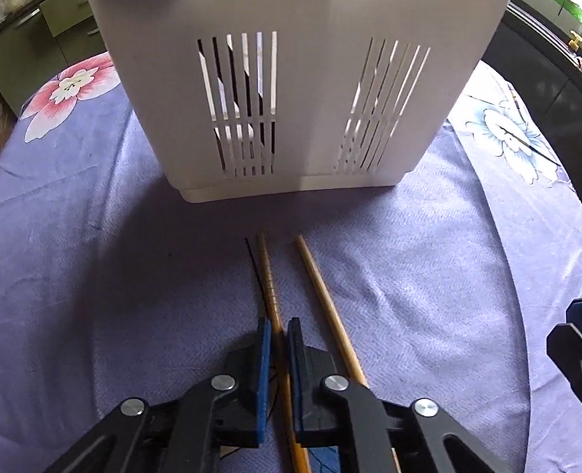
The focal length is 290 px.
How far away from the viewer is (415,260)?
15.0cm

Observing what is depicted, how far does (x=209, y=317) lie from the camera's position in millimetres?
130

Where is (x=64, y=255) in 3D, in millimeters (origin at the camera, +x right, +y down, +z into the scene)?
(-139, 9, 137)

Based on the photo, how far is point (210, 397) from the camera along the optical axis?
6.9 cm

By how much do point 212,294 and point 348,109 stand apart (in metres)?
0.104

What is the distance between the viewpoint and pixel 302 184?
0.506 feet

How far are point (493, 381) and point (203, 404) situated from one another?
0.156m

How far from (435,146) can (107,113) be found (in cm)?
26.4

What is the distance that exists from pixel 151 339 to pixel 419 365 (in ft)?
0.441

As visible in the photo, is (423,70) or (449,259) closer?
(423,70)

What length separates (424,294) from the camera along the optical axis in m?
0.141

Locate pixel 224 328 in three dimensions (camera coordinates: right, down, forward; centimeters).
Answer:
(-3.1, 4.3, 12.8)

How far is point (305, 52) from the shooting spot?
0.080 metres

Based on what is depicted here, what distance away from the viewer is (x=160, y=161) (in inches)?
4.68

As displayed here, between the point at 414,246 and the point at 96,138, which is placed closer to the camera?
the point at 414,246

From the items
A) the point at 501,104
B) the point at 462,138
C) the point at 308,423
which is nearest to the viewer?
the point at 308,423

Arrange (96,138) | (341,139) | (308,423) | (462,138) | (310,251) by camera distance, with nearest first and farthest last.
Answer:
(308,423), (341,139), (310,251), (96,138), (462,138)

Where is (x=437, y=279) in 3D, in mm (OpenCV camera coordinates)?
(83, 23, 146)

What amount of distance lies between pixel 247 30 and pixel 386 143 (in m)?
0.085

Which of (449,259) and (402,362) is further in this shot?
(449,259)

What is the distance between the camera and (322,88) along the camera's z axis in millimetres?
95

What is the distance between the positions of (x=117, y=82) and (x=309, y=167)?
22.2cm

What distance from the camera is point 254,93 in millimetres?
93
